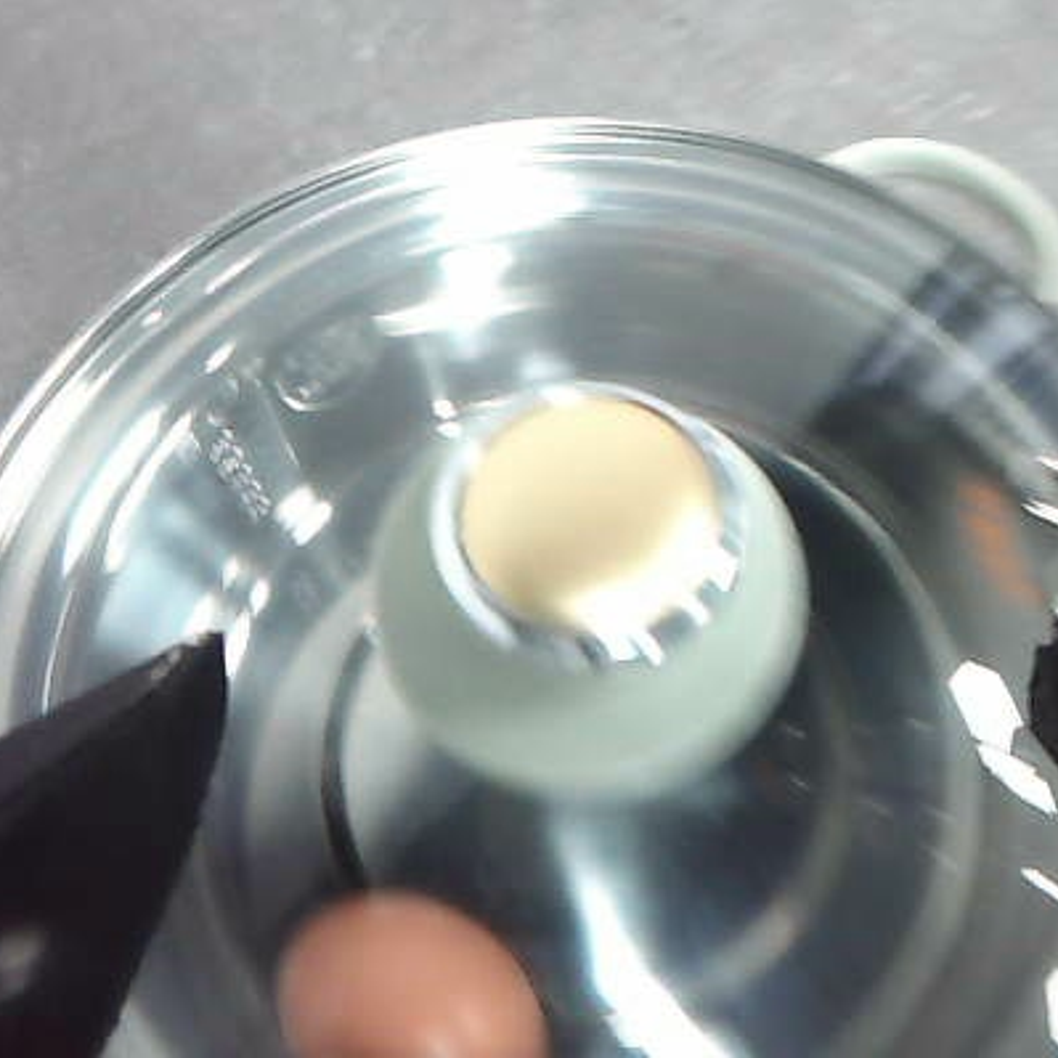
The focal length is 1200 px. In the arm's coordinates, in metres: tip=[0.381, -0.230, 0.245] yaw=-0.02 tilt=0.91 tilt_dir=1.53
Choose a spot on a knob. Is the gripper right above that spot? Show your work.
Knob: at (587, 611)
Spot straight below the gripper: (625, 934)
Offset right in the picture ≈ -0.006 m
Offset up in the picture ≈ 0.023 m
Picture right, in the arm's axes = (cos(yaw), sin(yaw)) = (cos(-0.02), sin(-0.02)) = (1.000, -0.020)
Picture up, in the arm's axes = (-sin(yaw), cos(yaw)) = (0.020, 1.000)
Move = offset right · picture right + offset up · picture up = -0.006 · (1.000, -0.020) + 0.023 · (0.020, 1.000) = (-0.006, 0.023) m
Target = tip + move = (0.381, -0.230) + (-0.006, 0.023) = (0.375, -0.207) m
Length of the move = √((-0.006)² + 0.023²) = 0.024 m
Lined up (within 0.02 m)? 0.024 ≥ 0.02, so no
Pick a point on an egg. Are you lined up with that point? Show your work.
Egg: at (409, 987)
Spot straight below the gripper: (625, 934)
Offset right in the picture ≈ -0.044 m
Offset up in the picture ≈ -0.016 m
Picture right, in the arm's axes = (cos(yaw), sin(yaw)) = (cos(-0.02), sin(-0.02)) = (1.000, -0.020)
Picture up, in the arm's axes = (-sin(yaw), cos(yaw)) = (0.020, 1.000)
Move = offset right · picture right + offset up · picture up = -0.044 · (1.000, -0.020) + (-0.016) · (0.020, 1.000) = (-0.044, -0.015) m
Target = tip + move = (0.381, -0.230) + (-0.044, -0.015) = (0.337, -0.245) m
Length of the move = √((-0.044)² + (-0.015)²) = 0.046 m
Lined up (within 0.02 m)? 0.046 ≥ 0.02, so no
